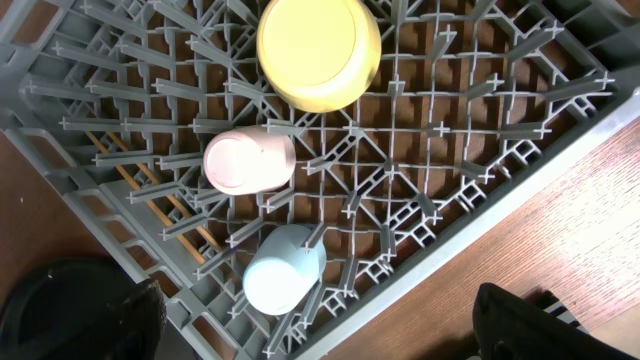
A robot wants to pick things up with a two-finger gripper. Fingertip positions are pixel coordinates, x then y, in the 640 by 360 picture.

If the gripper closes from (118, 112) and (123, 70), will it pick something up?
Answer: Yes

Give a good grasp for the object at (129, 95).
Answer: [[122, 107], [125, 77]]

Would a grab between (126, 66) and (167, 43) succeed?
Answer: Yes

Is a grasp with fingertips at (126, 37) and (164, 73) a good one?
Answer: Yes

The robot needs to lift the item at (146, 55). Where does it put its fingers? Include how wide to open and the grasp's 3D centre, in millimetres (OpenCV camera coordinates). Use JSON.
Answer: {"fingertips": [[142, 70], [149, 38]], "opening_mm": 35, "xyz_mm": [-186, -135, 350]}

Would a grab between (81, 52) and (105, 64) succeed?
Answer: No

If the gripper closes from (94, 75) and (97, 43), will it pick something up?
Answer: Yes

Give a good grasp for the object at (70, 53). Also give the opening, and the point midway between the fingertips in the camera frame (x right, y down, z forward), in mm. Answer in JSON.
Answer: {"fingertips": [[91, 73], [95, 43]], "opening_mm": 35, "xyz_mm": [-270, -146, 387]}

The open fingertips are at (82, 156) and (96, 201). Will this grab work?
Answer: No

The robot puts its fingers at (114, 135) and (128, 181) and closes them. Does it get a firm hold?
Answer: Yes

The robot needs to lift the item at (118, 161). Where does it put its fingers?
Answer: [[120, 143], [126, 173]]

